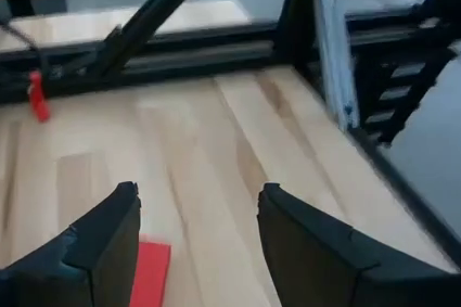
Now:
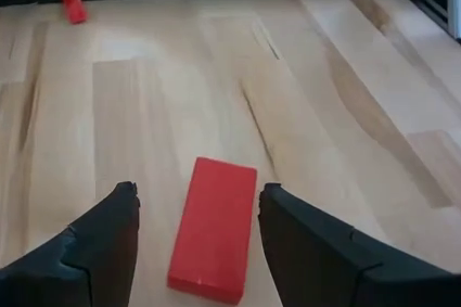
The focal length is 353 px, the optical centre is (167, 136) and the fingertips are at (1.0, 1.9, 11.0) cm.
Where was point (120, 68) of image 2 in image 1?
[78, 160]
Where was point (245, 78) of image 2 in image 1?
[172, 163]
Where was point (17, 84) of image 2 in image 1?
out of view
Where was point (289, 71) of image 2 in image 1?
[204, 154]
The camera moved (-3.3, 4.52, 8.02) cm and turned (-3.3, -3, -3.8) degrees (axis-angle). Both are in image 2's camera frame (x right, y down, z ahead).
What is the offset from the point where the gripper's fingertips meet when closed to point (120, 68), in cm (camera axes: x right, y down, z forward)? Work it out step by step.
In image 1: (78, 160)
Lens distortion: small
With the camera's turn undone = (78, 160) rotated by (3.3, 3, 3.8) degrees = (97, 134)
Disparity in y = 134 − 68 = 66 px
Pixels from centre = 134 − 136 = -2 px
Depth = (focal length × move down − pixels from centre × move ahead) ÷ disparity = (353 × 4.52 − (-2) × 8.02) ÷ 66 = (1595.56 − (-16.04)) ÷ 66 = 1611.6 ÷ 66 = 24.4 cm
Right of the camera = (x − centre x) × depth ÷ focal length = (120 − 167) × 24.4 ÷ 353 = -3.2 cm
Down from the camera = (y − centre y) × depth ÷ focal length = (68 − 136) × 24.4 ÷ 353 = -4.7 cm
Offset = (right, down, depth) − fingertips = (-3.2, -4.7, 24.4) − (1.0, 1.9, 11.0) = (-4.2, -6.6, 13.4) cm
Is that point where the fingertips would close? no
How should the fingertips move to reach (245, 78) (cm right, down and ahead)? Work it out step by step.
In image 1: (172, 163)
Lens distortion: small
With the camera's turn undone = (172, 163) rotated by (3.3, 3, 3.8) degrees = (189, 144)
Disparity in y = 144 − 78 = 66 px
Pixels from centre = 144 − 136 = 8 px
Depth = (focal length × move down − pixels from centre × move ahead) ÷ disparity = (353 × 4.52 − 8 × 8.02) ÷ 66 = (1595.56 − 64.16) ÷ 66 = 1531.4 ÷ 66 = 23.2 cm
Right of the camera = (x − centre x) × depth ÷ focal length = (245 − 167) × 23.2 ÷ 353 = 5.1 cm
Down from the camera = (y − centre y) × depth ÷ focal length = (78 − 136) × 23.2 ÷ 353 = -3.8 cm
Offset = (right, down, depth) − fingertips = (5.1, -3.8, 23.2) − (1.0, 1.9, 11.0) = (4.1, -5.7, 12.2) cm
Is that point where the fingertips would close? no
